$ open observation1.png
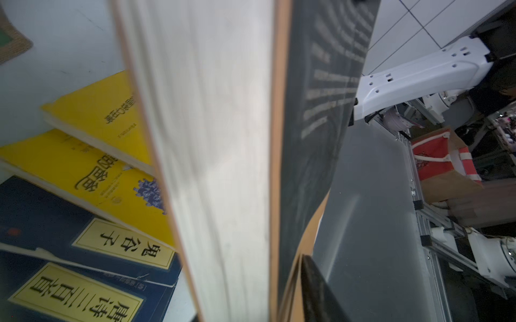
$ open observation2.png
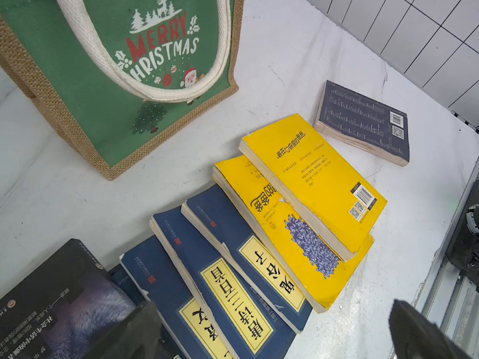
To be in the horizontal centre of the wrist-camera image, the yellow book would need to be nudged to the left.
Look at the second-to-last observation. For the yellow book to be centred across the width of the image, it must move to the right.
